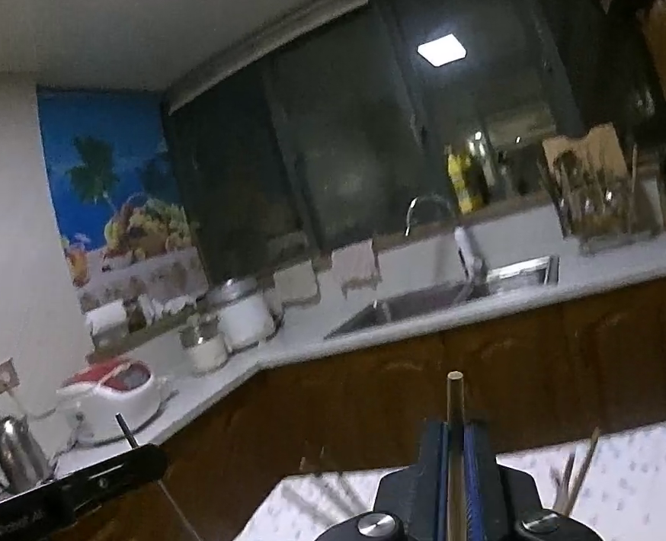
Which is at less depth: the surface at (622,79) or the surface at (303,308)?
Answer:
surface at (622,79)
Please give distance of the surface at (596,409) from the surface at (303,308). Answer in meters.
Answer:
1.38
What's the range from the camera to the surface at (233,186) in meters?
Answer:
2.48
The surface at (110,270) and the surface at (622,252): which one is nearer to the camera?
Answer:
surface at (622,252)
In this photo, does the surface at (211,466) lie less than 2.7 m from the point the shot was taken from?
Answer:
yes
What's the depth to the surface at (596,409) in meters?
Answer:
1.18
